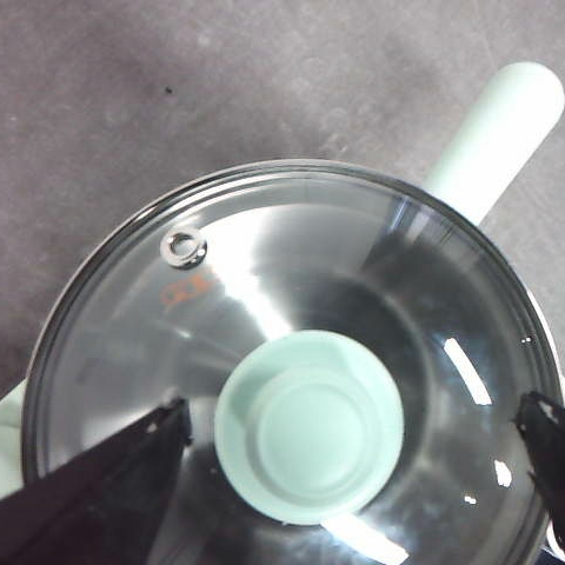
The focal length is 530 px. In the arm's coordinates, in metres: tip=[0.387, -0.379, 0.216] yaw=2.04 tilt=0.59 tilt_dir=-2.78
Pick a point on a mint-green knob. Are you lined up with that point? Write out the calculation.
Mint-green knob: pixel (310, 427)
Where the gripper would land: (360, 411)
Offset right in the picture ≈ -0.012 m
Offset up in the picture ≈ -0.003 m
Picture right, in the arm's axes = (cos(yaw), sin(yaw)) = (cos(2.04), sin(2.04)) = (-0.452, 0.892)
Picture up, in the arm's axes = (-sin(yaw), cos(yaw)) = (-0.892, -0.452)
Move = offset right × picture right + offset up × picture up = -0.012 × (-0.452, 0.892) + (-0.003) × (-0.892, -0.452) = (0.008, -0.009) m
Target = tip + move = (0.387, -0.379) + (0.008, -0.009) = (0.395, -0.388) m
Distance to move = √(0.008² + (-0.009)²) = 0.012 m
Lined up (within 0.02 m)? 0.012 < 0.02, so yes
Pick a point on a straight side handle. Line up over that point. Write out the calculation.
Straight side handle: pixel (494, 141)
Where the gripper would land: (360, 411)
Offset right in the picture ≈ 0.056 m
Offset up in the picture ≈ 0.099 m
Picture right, in the arm's axes = (cos(yaw), sin(yaw)) = (cos(2.04), sin(2.04)) = (-0.452, 0.892)
Picture up, in the arm's axes = (-sin(yaw), cos(yaw)) = (-0.892, -0.452)
Move = offset right × picture right + offset up × picture up = 0.056 × (-0.452, 0.892) + 0.099 × (-0.892, -0.452) = (-0.114, 0.005) m
Target = tip + move = (0.387, -0.379) + (-0.114, 0.005) = (0.273, -0.374) m
Distance to move = √((-0.114)² + 0.005²) = 0.114 m
Lined up before the move (within 0.02 m)? 0.114 ≥ 0.02, so no
